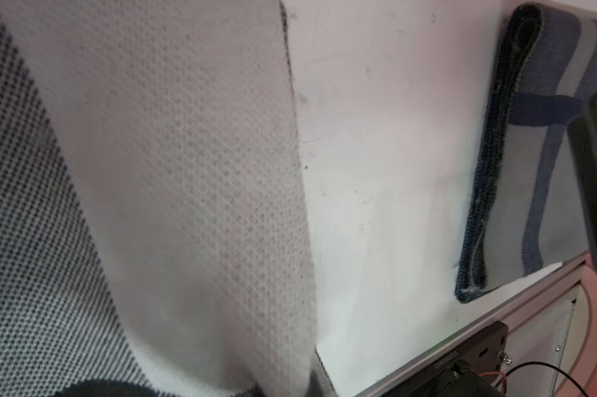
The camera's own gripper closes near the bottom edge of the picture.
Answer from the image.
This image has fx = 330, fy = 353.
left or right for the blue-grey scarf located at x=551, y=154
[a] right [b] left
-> a
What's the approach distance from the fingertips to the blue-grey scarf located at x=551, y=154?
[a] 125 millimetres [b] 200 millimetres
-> b
